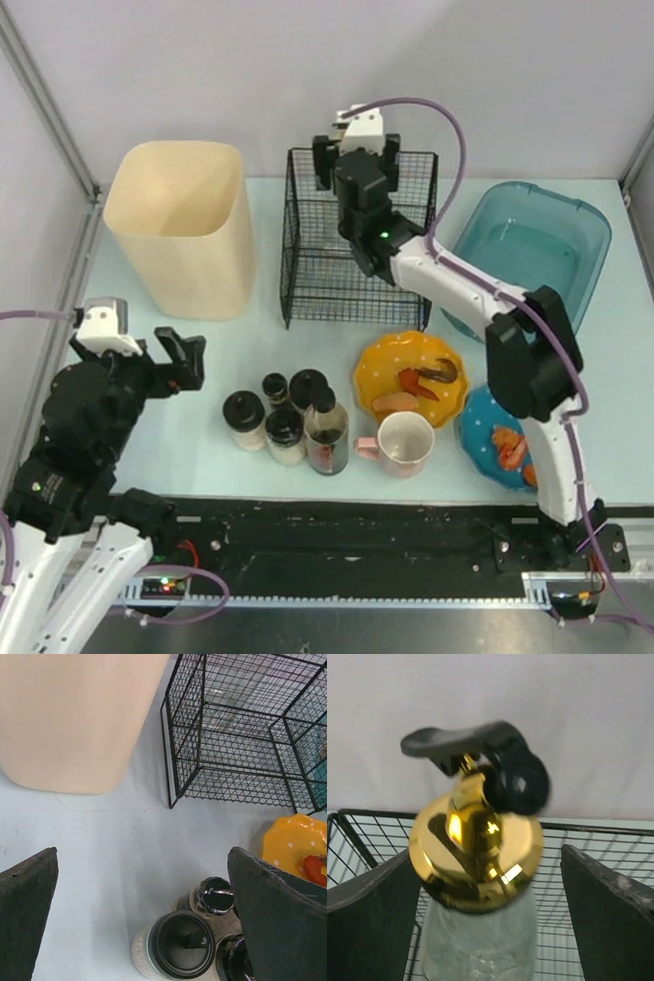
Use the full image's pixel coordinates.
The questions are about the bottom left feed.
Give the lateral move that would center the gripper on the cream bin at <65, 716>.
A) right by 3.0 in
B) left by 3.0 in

B

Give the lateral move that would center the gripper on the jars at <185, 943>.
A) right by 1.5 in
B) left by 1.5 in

A

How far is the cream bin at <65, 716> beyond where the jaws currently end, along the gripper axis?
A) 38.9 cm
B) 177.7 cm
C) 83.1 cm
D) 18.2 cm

D

